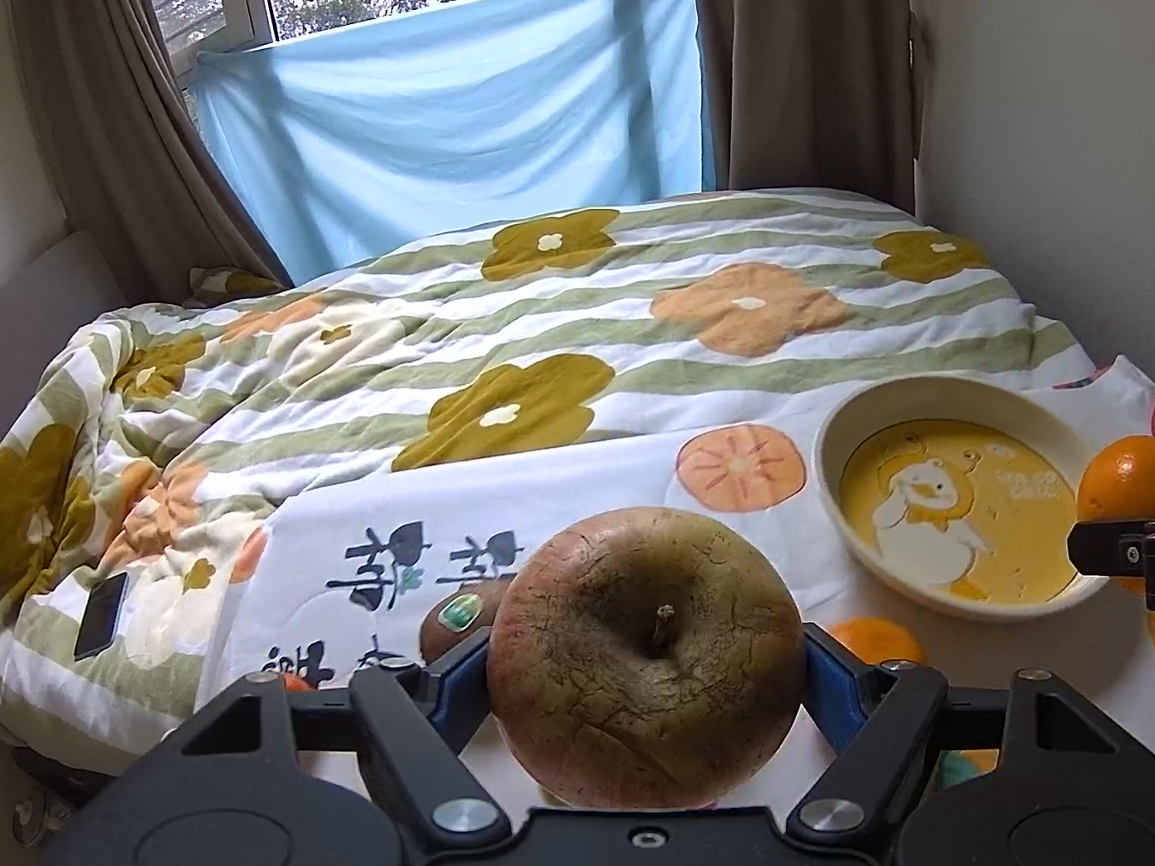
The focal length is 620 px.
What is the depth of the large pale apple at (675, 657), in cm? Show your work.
Real span ≈ 6.2 cm
Edges: (488, 657), (805, 657)
Apparent span = 805 − 488 = 317 px
Distance from the camera = focal length × real span / apparent span = 620 × 6.2 / 317 = 12.1 cm
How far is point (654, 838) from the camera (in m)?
0.061
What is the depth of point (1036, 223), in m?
0.942
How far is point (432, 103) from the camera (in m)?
1.230
